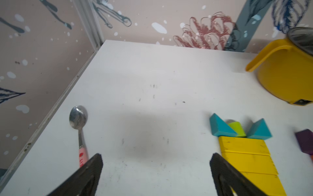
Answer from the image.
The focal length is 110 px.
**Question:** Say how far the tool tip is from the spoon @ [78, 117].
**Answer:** Around 23.4cm, I'd say.

